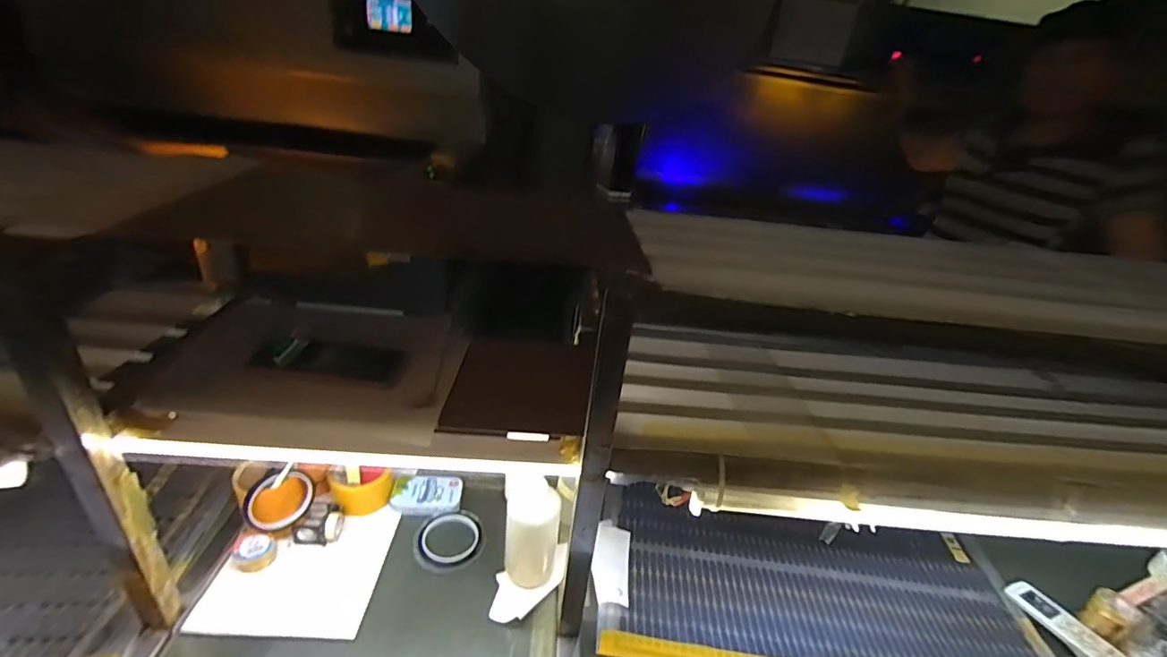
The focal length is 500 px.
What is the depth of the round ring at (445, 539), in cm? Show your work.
Endpoints: (415, 539), (483, 539)
True size ≈ 10.6 cm
Apparent size = 483 - 415 = 68 px
Depth = focal length × true size / apparent size = 500 × 10.6 / 68 = 77.9 cm
